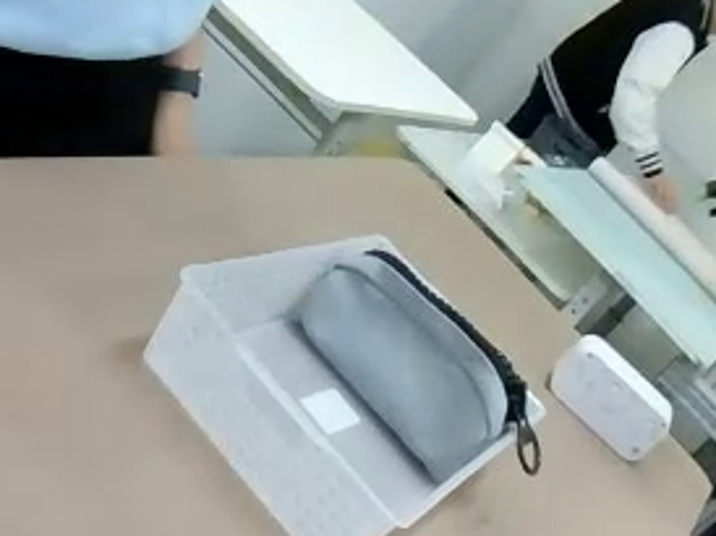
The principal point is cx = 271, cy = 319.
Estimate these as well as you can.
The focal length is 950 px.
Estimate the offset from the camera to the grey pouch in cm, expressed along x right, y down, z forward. (10.7, 3.0, 72.2)
